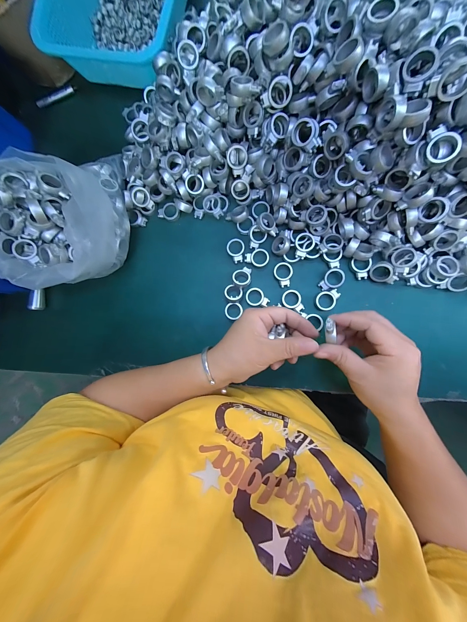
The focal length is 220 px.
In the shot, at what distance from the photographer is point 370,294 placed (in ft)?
1.00

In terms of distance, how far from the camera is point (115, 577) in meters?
0.11

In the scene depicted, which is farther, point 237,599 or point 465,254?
point 465,254

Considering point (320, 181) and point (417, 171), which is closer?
point (417, 171)

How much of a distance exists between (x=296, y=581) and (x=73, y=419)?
217mm

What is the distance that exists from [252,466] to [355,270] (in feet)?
0.86

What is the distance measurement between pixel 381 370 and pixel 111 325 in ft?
1.20

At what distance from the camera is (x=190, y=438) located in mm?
188

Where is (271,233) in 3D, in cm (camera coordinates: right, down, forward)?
(5.2, -10.6, 30.8)

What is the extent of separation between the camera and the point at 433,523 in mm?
223

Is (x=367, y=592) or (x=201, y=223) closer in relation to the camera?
(x=367, y=592)

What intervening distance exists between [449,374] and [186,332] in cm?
35.8

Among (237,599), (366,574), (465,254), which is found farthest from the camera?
(465,254)

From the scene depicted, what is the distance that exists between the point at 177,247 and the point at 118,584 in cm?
33.5

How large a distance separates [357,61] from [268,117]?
0.09 metres

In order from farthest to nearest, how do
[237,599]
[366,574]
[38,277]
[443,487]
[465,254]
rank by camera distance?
[38,277], [465,254], [443,487], [366,574], [237,599]

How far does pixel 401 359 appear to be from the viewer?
8.11 inches

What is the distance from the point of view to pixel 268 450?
21.0 cm

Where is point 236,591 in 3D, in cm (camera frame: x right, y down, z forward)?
(0.1, 15.2, 12.2)

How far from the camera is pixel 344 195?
0.912 ft

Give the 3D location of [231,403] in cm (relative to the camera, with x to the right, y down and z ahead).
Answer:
(-0.2, 9.9, 24.0)

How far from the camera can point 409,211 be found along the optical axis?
25.3 centimetres

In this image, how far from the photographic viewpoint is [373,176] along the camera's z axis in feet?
0.82
